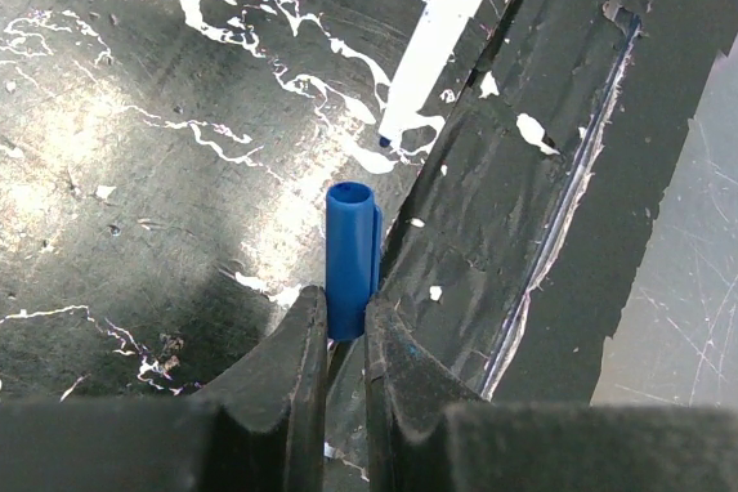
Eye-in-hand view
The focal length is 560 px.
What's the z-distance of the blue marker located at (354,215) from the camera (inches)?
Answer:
4.9in
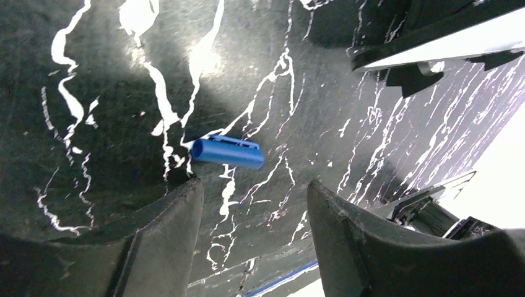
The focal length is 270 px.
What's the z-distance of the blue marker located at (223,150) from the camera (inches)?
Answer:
5.3in
